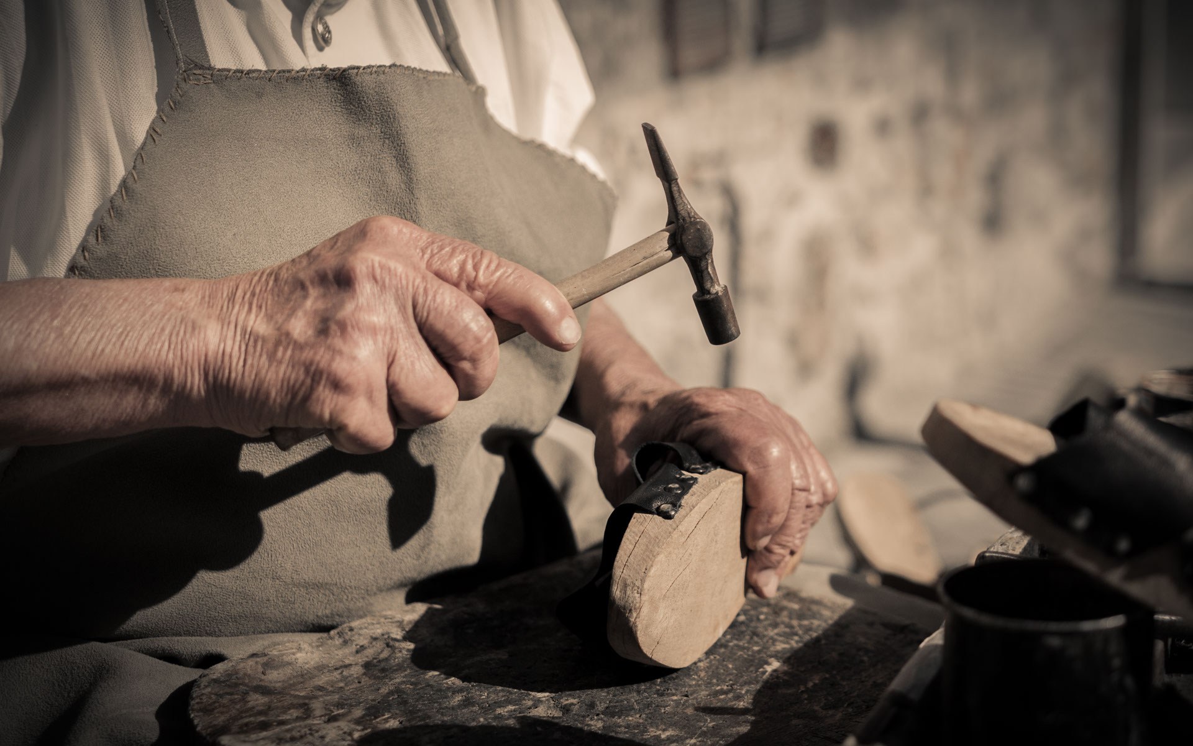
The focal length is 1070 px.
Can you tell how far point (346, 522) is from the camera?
The depth is 56.3 centimeters.
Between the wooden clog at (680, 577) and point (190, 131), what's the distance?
About 31.8 centimeters apart.
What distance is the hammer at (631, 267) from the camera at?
Looks like 55.1 centimeters.
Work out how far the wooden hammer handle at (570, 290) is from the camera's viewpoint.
Its depth is about 54.8 centimeters.
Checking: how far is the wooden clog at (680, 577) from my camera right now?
Roughly 49.1 centimeters.
